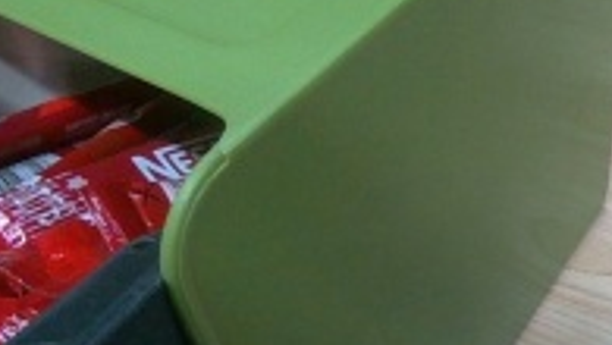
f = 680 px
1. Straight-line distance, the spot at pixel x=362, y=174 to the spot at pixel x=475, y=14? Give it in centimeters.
Somewhere around 3.3 cm.
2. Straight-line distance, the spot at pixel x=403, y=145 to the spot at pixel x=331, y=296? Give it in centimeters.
Somewhere around 2.6 cm.
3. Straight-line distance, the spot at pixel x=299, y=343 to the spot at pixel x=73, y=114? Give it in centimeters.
Somewhere around 10.4 cm.
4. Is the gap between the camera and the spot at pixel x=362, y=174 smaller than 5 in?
yep
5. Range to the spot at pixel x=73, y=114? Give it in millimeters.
The depth is 182 mm.
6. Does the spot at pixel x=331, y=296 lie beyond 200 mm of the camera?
nope
